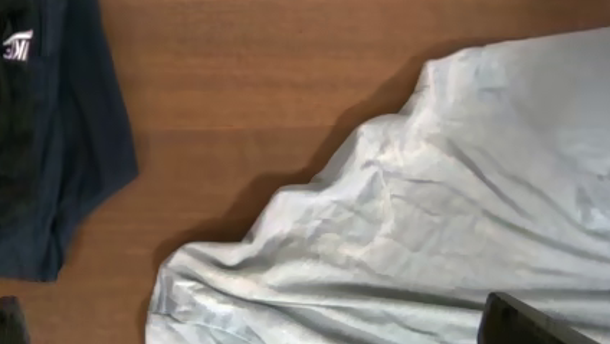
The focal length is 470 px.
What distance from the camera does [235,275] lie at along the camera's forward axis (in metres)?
0.371

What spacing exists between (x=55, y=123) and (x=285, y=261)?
21.0 cm

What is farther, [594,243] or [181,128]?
[594,243]

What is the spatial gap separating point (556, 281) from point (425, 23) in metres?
0.253

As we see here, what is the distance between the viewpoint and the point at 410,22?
17.35 inches

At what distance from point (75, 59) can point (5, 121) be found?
0.075 m

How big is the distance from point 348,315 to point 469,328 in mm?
101

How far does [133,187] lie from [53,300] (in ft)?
0.345

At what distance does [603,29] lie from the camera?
1.558 ft

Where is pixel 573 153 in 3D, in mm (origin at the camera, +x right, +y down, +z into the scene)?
(240, -17, 444)

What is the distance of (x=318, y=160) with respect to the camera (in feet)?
1.324

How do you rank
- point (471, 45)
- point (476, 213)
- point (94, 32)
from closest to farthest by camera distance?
1. point (94, 32)
2. point (476, 213)
3. point (471, 45)

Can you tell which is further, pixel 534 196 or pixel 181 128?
pixel 534 196

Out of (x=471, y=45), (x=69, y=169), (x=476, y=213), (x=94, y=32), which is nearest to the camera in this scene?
(x=69, y=169)

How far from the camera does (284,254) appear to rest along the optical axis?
0.383 metres

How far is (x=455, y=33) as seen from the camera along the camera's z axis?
0.447 metres

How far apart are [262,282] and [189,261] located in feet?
0.200

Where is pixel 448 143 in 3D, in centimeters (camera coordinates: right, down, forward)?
(12.4, -2.6, 42.4)

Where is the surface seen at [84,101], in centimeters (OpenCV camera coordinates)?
(-17.7, -5.6, 35.6)

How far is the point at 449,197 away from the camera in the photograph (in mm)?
415

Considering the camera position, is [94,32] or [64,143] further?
[94,32]

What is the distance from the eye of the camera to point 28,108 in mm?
322

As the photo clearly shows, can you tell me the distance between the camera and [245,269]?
1.233 ft
